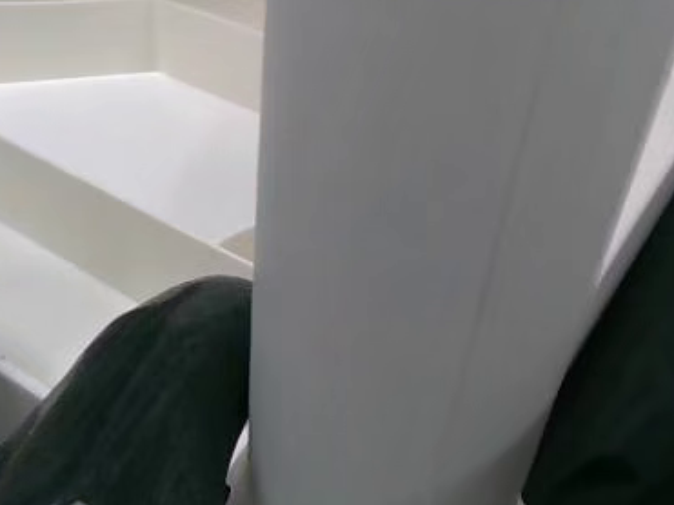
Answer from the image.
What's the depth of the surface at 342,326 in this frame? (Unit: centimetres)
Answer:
6.9
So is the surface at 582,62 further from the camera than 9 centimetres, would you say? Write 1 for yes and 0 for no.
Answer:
0
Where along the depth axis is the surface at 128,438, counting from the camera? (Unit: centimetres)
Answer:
6.5
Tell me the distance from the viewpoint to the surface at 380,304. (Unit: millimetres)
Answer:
66
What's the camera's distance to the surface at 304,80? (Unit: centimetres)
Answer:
6.2
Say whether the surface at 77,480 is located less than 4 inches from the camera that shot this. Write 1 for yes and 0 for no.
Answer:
1
